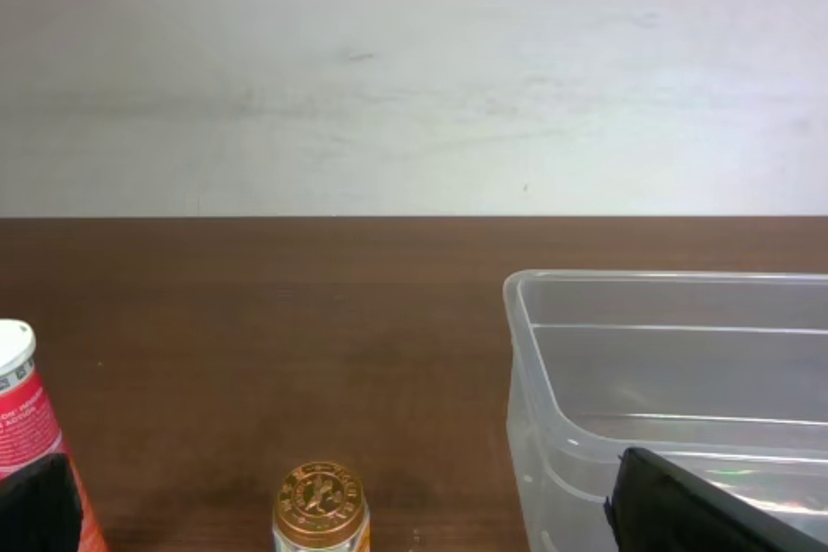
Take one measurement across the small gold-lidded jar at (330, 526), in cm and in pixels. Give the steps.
True size ≈ 4.2 cm
Edge pixels: (273, 526), (368, 526)
Size in pixels = 368 - 273 = 95 px
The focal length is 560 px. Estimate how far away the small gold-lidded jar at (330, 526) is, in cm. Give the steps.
Depth = focal length * true size / size in pixels = 560 * 4.2 / 95 = 24.8 cm
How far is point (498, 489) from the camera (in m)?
0.306
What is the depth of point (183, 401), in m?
0.377
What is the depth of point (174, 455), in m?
0.334
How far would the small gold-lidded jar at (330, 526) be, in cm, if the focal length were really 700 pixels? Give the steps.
Depth = focal length * true size / size in pixels = 700 * 4.2 / 95 = 30.9 cm
